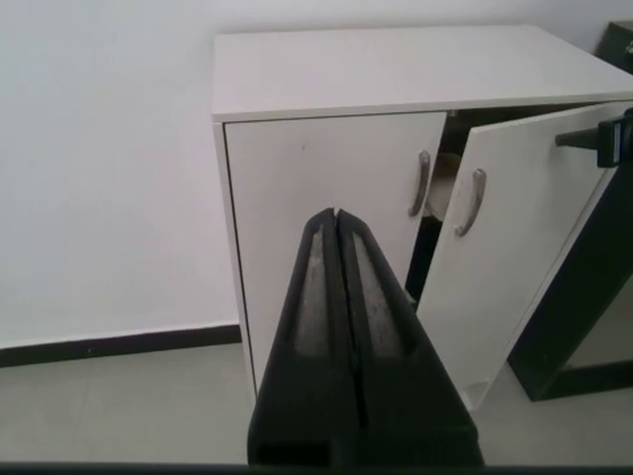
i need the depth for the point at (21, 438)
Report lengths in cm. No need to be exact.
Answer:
Somewhere near 96 cm.
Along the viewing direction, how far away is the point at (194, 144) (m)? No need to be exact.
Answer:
Looks like 0.77 m.
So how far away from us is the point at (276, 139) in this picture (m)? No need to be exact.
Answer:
Somewhere near 0.46 m.
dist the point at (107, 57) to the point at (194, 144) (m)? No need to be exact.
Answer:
Straight line: 0.19 m.
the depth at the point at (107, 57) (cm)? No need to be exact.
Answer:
Close to 65 cm.
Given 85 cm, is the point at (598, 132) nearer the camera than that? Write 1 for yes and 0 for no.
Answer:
1
